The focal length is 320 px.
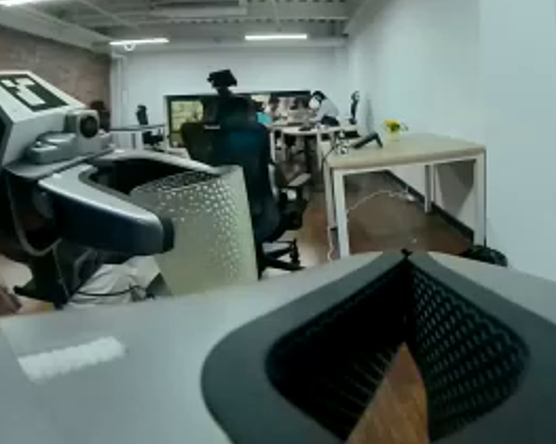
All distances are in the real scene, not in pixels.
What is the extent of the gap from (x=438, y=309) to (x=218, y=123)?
64.00 inches

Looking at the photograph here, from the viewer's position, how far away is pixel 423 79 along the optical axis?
2.314 meters

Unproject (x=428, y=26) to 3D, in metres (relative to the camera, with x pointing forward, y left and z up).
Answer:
(2.012, -1.110, 1.524)

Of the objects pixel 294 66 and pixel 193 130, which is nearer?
pixel 193 130

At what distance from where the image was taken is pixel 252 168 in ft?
5.484

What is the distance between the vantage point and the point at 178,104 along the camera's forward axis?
19.403 ft

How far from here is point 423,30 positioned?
2.096 meters

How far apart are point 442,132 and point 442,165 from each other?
0.288 m

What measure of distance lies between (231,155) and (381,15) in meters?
2.721

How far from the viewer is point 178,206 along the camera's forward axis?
247 millimetres

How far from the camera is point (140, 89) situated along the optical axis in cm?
534.7

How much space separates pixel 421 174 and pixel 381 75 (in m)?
1.459

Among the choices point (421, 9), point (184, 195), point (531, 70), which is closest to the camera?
point (184, 195)

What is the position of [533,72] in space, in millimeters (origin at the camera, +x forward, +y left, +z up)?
(878, -978, 537)

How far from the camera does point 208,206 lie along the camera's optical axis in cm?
25.4

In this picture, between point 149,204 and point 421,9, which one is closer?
point 149,204

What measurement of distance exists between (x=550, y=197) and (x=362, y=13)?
12.914 feet

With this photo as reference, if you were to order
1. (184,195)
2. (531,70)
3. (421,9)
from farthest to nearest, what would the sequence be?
(421,9) → (531,70) → (184,195)

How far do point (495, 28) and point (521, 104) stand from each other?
1.331 ft

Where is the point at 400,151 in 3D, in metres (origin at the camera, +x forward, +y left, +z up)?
(1.840, -0.727, 0.408)

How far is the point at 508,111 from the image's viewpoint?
1104 millimetres

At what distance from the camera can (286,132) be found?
3.542m
